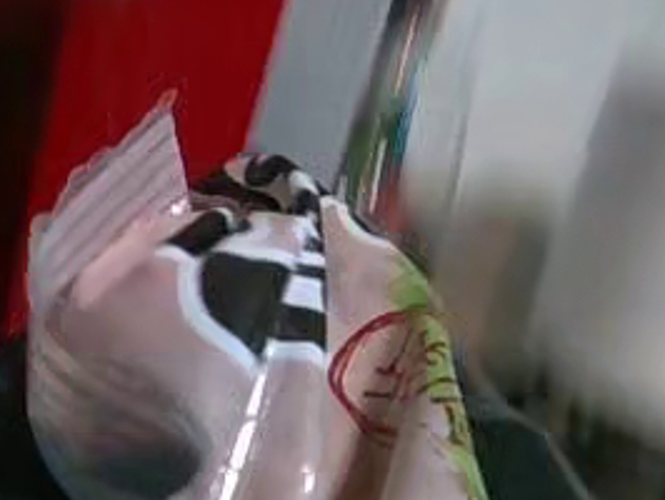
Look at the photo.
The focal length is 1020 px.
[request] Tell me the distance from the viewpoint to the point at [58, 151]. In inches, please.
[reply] Roughly 11.9 inches.
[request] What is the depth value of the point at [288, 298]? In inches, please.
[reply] Roughly 2.8 inches.
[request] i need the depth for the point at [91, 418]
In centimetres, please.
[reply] Roughly 6.4 centimetres.
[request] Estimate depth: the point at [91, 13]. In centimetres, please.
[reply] Roughly 28.8 centimetres.
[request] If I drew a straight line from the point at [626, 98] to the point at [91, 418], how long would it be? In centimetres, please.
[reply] Roughly 52.8 centimetres.
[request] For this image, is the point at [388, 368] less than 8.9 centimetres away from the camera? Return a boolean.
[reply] True
